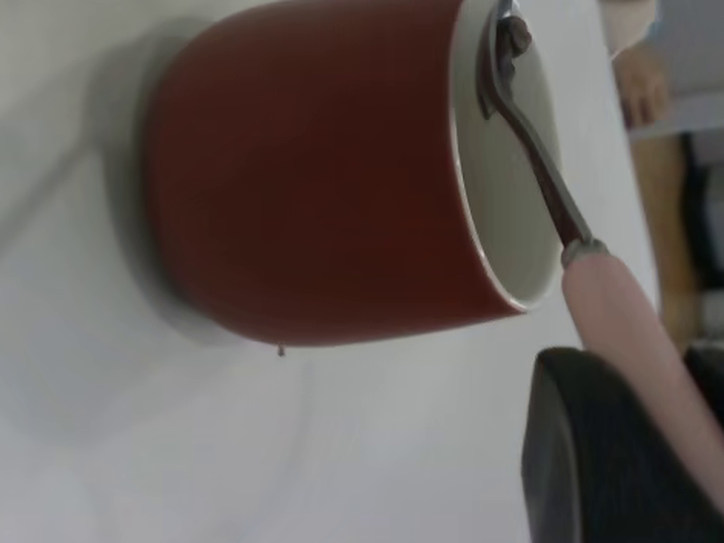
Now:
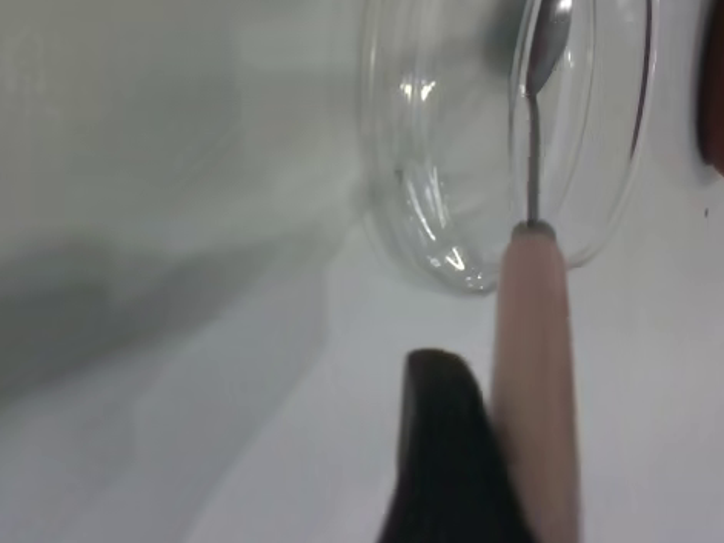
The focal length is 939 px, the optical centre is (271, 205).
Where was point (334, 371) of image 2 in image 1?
out of view
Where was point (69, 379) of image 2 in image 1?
out of view
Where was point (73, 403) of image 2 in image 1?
out of view
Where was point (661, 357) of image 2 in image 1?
out of view
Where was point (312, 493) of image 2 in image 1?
out of view
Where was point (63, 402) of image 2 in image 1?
out of view
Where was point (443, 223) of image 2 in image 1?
out of view
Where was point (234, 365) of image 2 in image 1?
out of view
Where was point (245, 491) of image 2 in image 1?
out of view
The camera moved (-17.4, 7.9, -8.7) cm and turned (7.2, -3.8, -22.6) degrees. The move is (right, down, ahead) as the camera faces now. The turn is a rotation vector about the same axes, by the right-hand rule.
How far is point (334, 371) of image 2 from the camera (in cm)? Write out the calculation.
In image 1: out of view, so can't triangulate
Depth ≈ 17.3 cm
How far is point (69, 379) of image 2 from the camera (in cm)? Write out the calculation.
In image 1: out of view, so can't triangulate
Depth ≈ 12.2 cm
